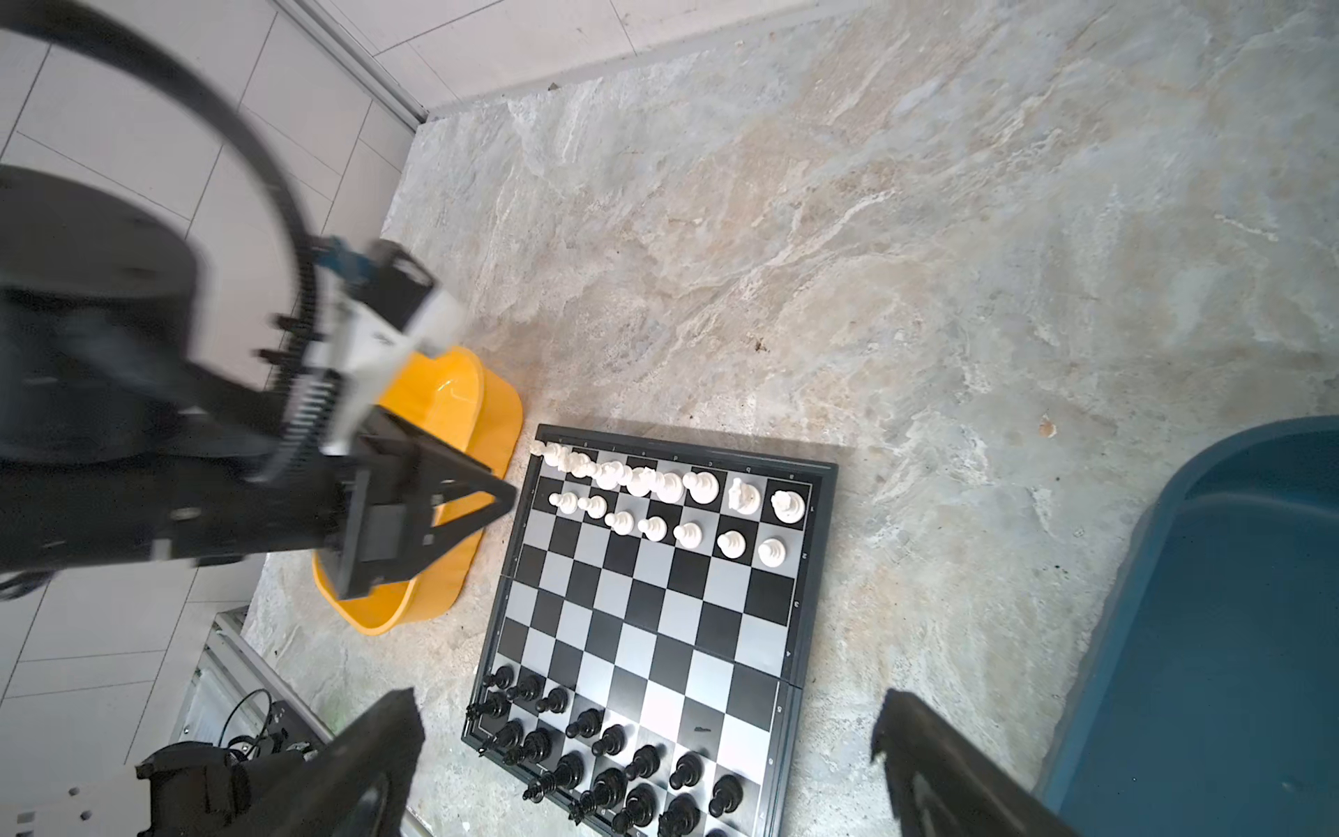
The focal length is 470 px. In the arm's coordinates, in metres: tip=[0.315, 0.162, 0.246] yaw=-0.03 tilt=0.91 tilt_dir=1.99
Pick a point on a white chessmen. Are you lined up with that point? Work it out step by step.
White chessmen: pixel (788, 503)
Where the gripper would land if lowered straight down: (822, 652)
Gap right in the image: about -0.003 m
Gap up in the image: about 0.078 m
Image right, in the arm's axes = (cos(yaw), sin(yaw)) = (cos(-0.03), sin(-0.03)) = (1.000, -0.030)
Image up, in the arm's axes = (-sin(yaw), cos(yaw)) = (0.030, 1.000)
Move = gap right * image right + gap up * image up = -0.003 * (1.000, -0.030) + 0.078 * (0.030, 1.000) = (-0.001, 0.078) m
Goal = tip + move = (0.315, 0.162) + (-0.001, 0.078) = (0.314, 0.240) m
Distance to move = sqrt((-0.001)^2 + 0.078^2) = 0.078 m
Lined up (within 0.02 m)? 0.078 >= 0.02, so no
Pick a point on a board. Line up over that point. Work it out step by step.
Board: pixel (667, 632)
Where the gripper would land if lowered straight down: (822, 652)
Gap right in the image: about -0.096 m
Gap up in the image: about 0.010 m
Image right, in the arm's axes = (cos(yaw), sin(yaw)) = (cos(-0.03), sin(-0.03)) = (1.000, -0.030)
Image up, in the arm's axes = (-sin(yaw), cos(yaw)) = (0.030, 1.000)
Move = gap right * image right + gap up * image up = -0.096 * (1.000, -0.030) + 0.010 * (0.030, 1.000) = (-0.096, 0.013) m
Goal = tip + move = (0.315, 0.162) + (-0.096, 0.013) = (0.219, 0.175) m
Distance to move = sqrt((-0.096)^2 + 0.013^2) = 0.097 m
Already lined up (within 0.02 m)? 0.097 >= 0.02, so no
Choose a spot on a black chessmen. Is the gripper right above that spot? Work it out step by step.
Black chessmen: pixel (727, 794)
Where the gripper would land if lowered straight down: (822, 652)
Gap right in the image: about -0.059 m
Gap up in the image: about -0.073 m
Image right, in the arm's axes = (cos(yaw), sin(yaw)) = (cos(-0.03), sin(-0.03)) = (1.000, -0.030)
Image up, in the arm's axes = (-sin(yaw), cos(yaw)) = (0.030, 1.000)
Move = gap right * image right + gap up * image up = -0.059 * (1.000, -0.030) + (-0.073) * (0.030, 1.000) = (-0.061, -0.071) m
Goal = tip + move = (0.315, 0.162) + (-0.061, -0.071) = (0.254, 0.091) m
Distance to move = sqrt((-0.061)^2 + (-0.071)^2) = 0.094 m
Lined up (within 0.02 m)? 0.094 >= 0.02, so no
